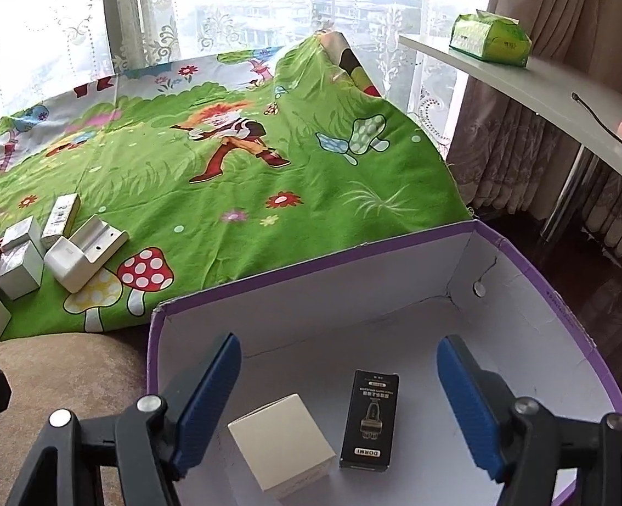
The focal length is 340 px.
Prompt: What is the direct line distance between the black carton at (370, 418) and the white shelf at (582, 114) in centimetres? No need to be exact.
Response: 47 centimetres

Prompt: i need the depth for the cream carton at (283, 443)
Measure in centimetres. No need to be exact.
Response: 18 centimetres

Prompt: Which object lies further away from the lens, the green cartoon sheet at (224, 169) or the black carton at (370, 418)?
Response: the green cartoon sheet

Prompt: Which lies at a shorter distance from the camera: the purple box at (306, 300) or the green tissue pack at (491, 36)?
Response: the purple box

